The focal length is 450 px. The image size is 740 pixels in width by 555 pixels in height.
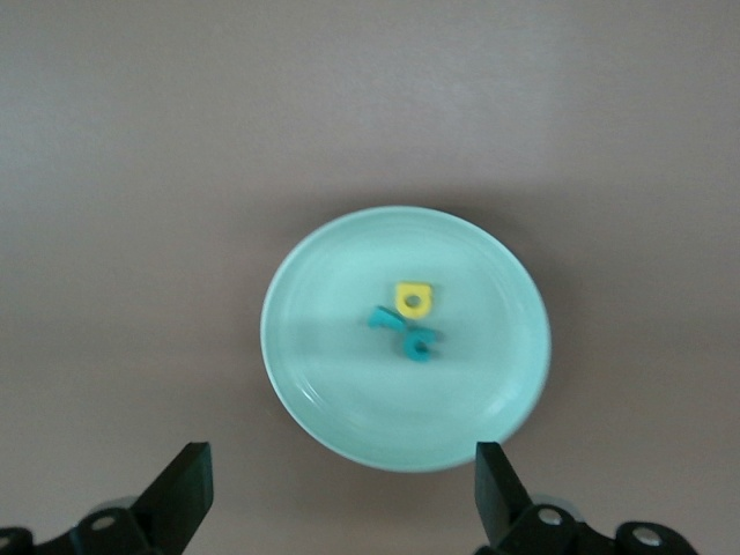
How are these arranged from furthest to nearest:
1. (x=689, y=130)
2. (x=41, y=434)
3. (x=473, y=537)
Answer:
(x=41, y=434), (x=473, y=537), (x=689, y=130)

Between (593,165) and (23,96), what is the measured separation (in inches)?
15.49

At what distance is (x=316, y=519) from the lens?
394mm

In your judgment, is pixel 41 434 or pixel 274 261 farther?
pixel 41 434

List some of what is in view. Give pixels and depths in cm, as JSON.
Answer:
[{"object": "plate", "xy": [302, 394], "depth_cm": 33.5}]

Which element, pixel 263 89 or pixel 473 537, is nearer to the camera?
pixel 263 89

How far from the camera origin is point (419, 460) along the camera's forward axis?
13.13 inches

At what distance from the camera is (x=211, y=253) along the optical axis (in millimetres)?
333

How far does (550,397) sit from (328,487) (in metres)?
0.199

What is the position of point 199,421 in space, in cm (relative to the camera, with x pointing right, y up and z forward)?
(-14.8, -11.8, 37.9)

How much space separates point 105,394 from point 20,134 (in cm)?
21.4

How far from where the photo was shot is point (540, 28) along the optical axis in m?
0.265

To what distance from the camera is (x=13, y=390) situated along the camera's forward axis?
15.48 inches

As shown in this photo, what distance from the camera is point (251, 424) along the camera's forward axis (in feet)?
1.225

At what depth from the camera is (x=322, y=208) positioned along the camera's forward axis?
313mm

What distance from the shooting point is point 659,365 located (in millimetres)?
316

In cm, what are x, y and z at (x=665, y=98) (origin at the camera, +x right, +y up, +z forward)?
(17.6, 11.1, 26.8)
